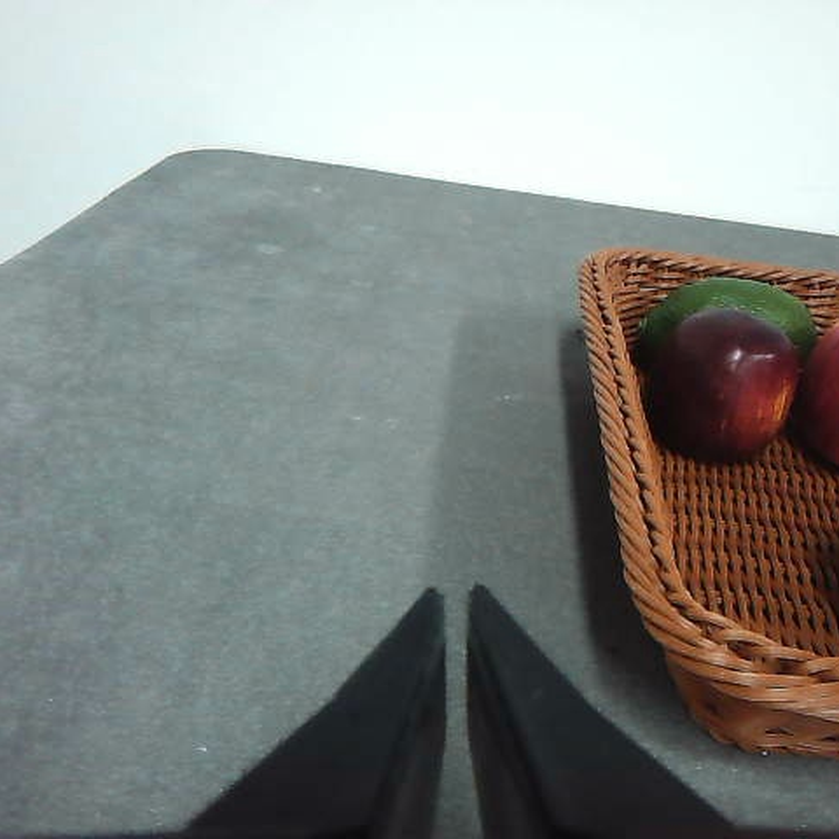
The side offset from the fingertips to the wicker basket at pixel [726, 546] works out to 103mm right.
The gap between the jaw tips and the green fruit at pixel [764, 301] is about 314mm.
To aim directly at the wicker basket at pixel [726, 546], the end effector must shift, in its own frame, down.
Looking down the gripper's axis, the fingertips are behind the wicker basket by 167mm.
